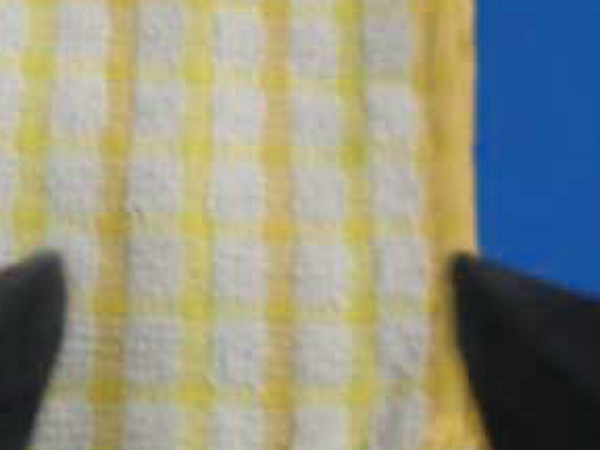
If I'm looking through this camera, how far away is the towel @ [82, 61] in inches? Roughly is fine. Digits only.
8
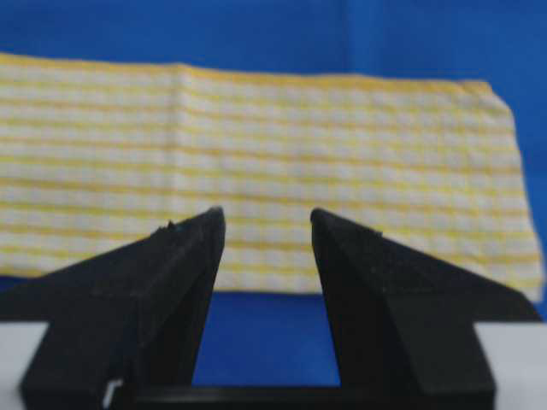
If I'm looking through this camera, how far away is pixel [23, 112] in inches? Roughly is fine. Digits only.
13
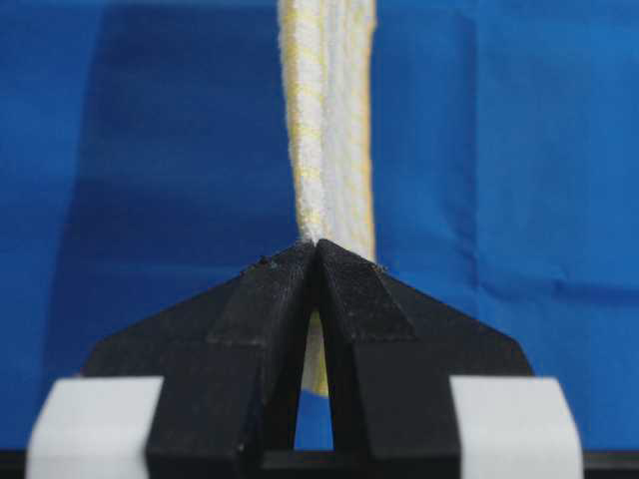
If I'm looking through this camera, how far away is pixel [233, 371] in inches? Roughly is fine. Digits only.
3
